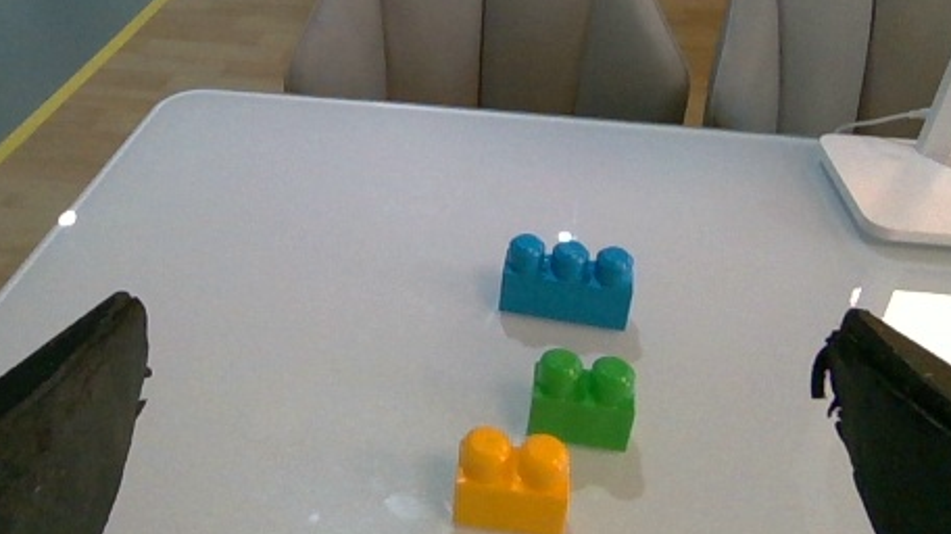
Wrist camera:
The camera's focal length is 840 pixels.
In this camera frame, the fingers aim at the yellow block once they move down.
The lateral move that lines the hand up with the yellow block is five centimetres right.
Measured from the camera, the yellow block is forty-five centimetres away.
